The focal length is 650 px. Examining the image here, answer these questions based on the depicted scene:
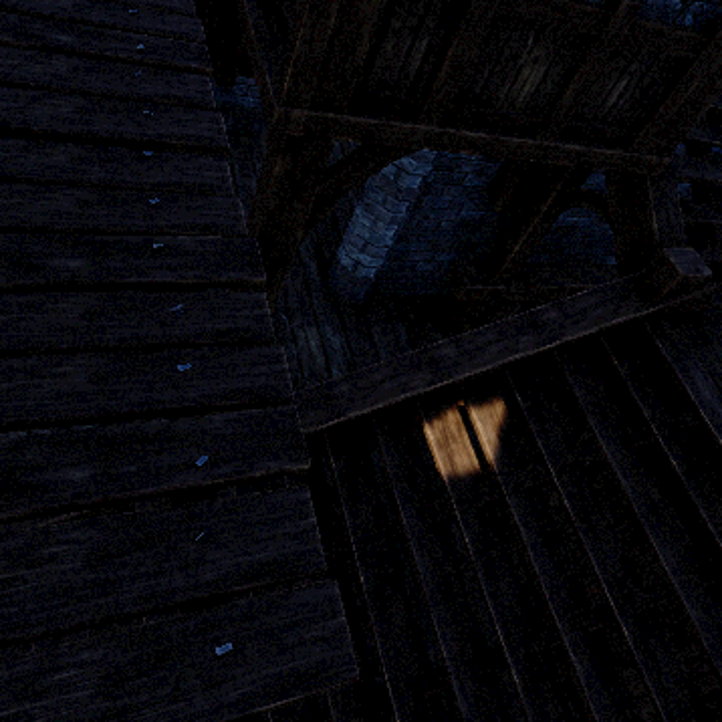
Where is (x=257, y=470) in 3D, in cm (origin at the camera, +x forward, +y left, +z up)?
(217, 32, -33)

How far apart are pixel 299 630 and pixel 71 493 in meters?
0.75

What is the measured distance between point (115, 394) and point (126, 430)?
0.44 feet

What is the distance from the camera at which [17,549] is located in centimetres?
186

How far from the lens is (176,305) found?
2431mm

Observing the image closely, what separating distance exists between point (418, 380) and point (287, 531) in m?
3.17

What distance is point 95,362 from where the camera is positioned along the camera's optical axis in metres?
2.21

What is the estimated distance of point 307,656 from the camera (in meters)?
1.92

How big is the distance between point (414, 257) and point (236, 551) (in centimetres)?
640

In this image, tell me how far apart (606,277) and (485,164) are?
278cm

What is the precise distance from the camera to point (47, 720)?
169 centimetres

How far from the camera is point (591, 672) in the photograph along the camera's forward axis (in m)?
4.27

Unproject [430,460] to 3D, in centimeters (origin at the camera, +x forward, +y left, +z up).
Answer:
(744, -82, -107)

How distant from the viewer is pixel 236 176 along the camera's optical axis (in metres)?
9.06

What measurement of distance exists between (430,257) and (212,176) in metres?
5.52

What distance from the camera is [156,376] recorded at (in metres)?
2.25

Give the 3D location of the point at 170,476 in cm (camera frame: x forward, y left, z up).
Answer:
(208, 56, -33)

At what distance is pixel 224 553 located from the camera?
2.01 metres
